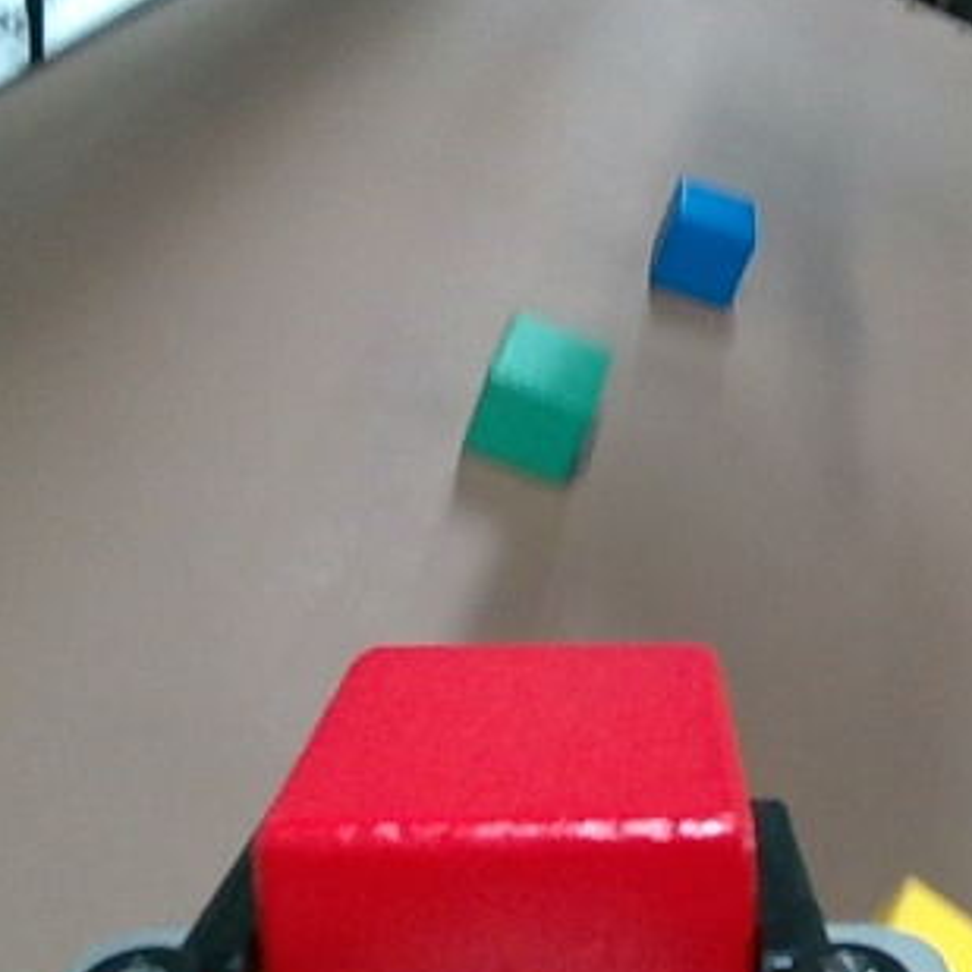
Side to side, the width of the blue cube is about 5.3 cm.
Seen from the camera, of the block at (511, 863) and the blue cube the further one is the blue cube.
